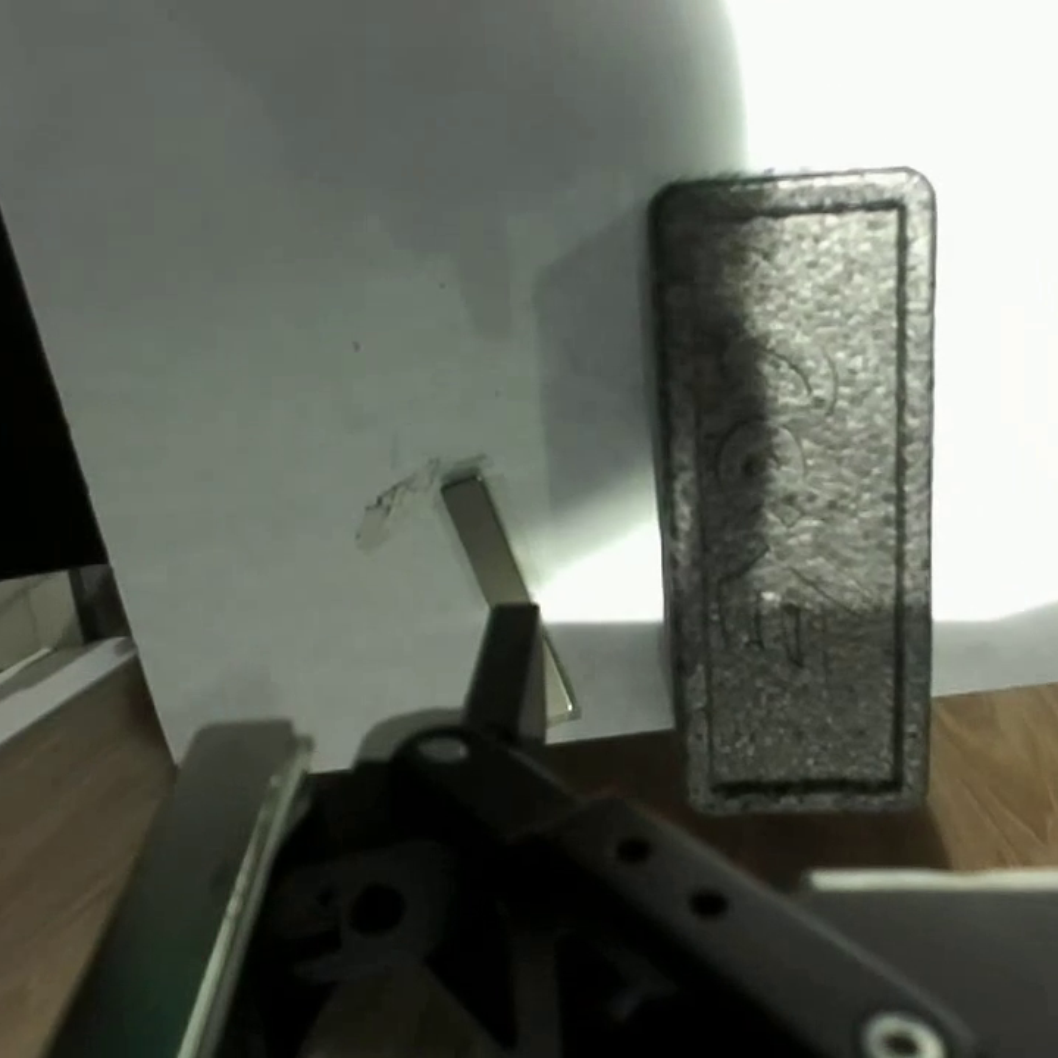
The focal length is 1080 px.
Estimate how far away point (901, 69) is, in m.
0.21
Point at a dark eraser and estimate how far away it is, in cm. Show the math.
Position in the image: (795, 254)
Edges: (792, 177), (800, 810)
Apparent size = sqrt((800 - 792)**2 + (810 - 177)**2) = 633 px
Real size ~ 12.1 cm
Distance from the camera = focal length * real size / apparent size = 1080 * 12.1 / 633 = 20.6 cm
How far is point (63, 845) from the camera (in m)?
0.68
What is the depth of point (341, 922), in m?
0.11
